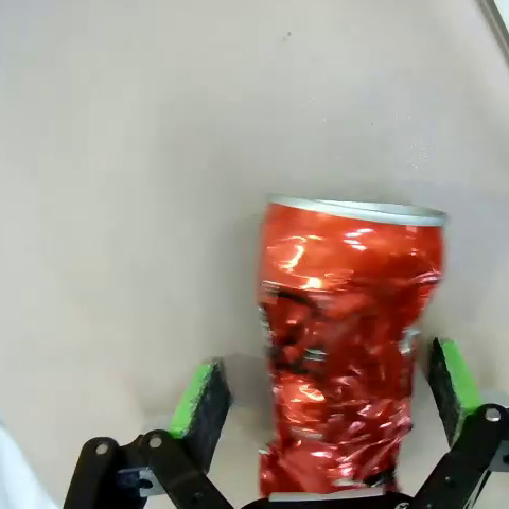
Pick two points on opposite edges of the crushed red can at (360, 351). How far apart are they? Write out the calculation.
True span ≈ 4.2 cm
Edge pixels: (268, 346), (415, 355)
Apparent span = √((415 − 268)² + (355 − 346)²) = 147 px
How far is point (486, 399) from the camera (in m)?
0.10
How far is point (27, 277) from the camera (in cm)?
13.8
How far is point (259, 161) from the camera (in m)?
0.13
